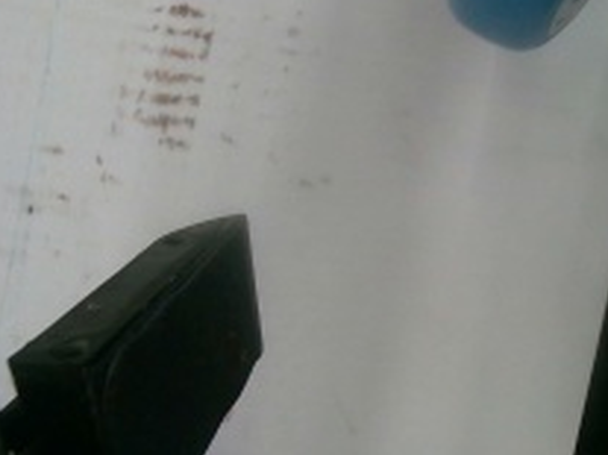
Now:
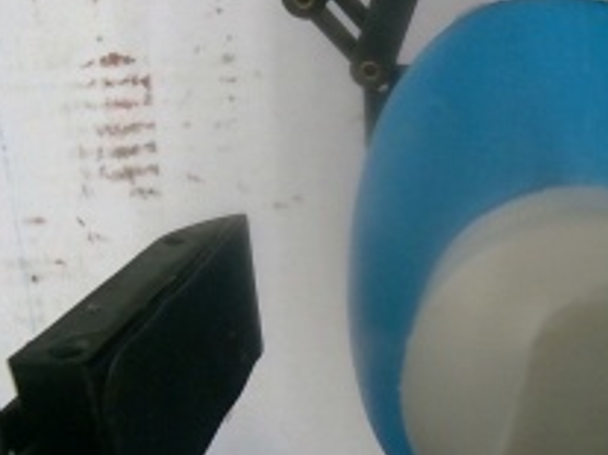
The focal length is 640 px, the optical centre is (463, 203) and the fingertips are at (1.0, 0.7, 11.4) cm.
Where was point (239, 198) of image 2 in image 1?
[267, 168]
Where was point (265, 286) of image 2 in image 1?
[268, 281]
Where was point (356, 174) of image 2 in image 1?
[390, 168]
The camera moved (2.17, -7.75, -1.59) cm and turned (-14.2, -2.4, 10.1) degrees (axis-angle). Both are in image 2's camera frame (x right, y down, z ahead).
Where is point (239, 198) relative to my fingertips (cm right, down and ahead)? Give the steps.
Same point in image 1: (267, 168)
Lens distortion: small
With the camera's turn undone = (267, 168) rotated by (14.2, 2.4, -10.1) degrees = (272, 40)
Shift in y = 40 − 198 = -158 px
Pixels from centre = 40 − 203 = -163 px
Depth = (focal length × move down − pixels from centre × move ahead) ÷ shift = (640 × (-7.75) − (-163) × (-1.59)) ÷ (-158) = (-4960 − 259.17) ÷ (-158) = -5219.17 ÷ (-158) = 33.0 cm
Right of the camera = (x − centre x) × depth ÷ focal length = (239 − 463) × 33.0 ÷ 640 = -11.6 cm
Down from the camera = (y − centre y) × depth ÷ focal length = (198 − 203) × 33.0 ÷ 640 = -0.3 cm
Offset = (right, down, depth) − fingertips = (-11.6, -0.3, 33.0) − (1.0, 0.7, 11.4) = (-12.6, -1.0, 21.6) cm
Would the fingertips close on that exact spot? no
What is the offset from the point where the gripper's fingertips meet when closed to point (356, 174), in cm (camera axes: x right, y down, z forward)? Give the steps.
Same point in image 1: (390, 168)
Lens distortion: small
With the camera's turn undone = (390, 168) rotated by (14.2, 2.4, -10.1) degrees = (395, 16)
Shift in y = 16 − 174 = -158 px
Pixels from centre = 16 − 203 = -187 px
Depth = (focal length × move down − pixels from centre × move ahead) ÷ shift = (640 × (-7.75) − (-187) × (-1.59)) ÷ (-158) = (-4960 − 297.33) ÷ (-158) = -5257.33 ÷ (-158) = 33.3 cm
Right of the camera = (x − centre x) × depth ÷ focal length = (356 − 463) × 33.3 ÷ 640 = -5.6 cm
Down from the camera = (y − centre y) × depth ÷ focal length = (174 − 203) × 33.3 ÷ 640 = -1.5 cm
Offset = (right, down, depth) − fingertips = (-5.6, -1.5, 33.3) − (1.0, 0.7, 11.4) = (-6.6, -2.2, 21.9) cm
Would the fingertips close on that exact spot? no
